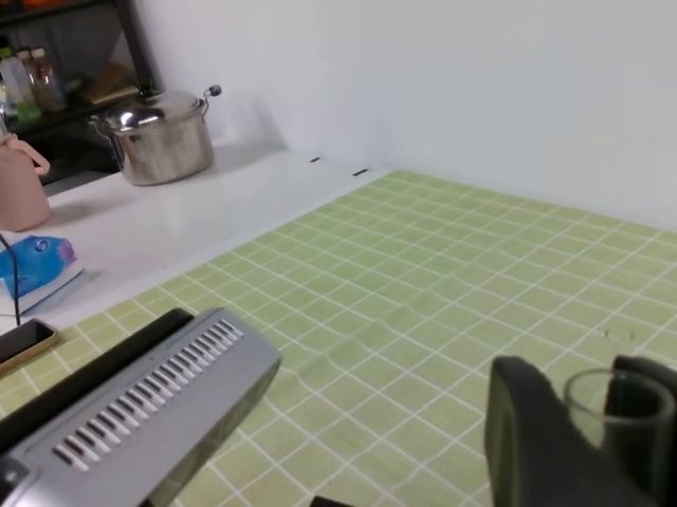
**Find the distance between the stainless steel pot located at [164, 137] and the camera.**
About 1284 mm.

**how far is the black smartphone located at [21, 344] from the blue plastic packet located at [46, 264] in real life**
About 191 mm.

